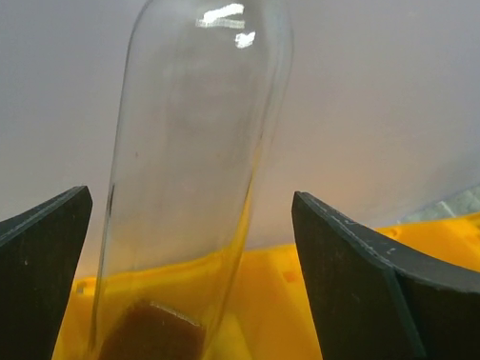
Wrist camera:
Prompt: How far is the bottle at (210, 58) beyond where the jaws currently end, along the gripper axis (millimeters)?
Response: About 61 mm.

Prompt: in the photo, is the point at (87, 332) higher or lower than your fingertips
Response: Lower.

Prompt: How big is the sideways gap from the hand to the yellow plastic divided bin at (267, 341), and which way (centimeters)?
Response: 4 cm right.

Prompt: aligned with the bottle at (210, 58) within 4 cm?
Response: Yes.

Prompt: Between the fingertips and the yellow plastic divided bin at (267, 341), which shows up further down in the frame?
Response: The yellow plastic divided bin at (267, 341).

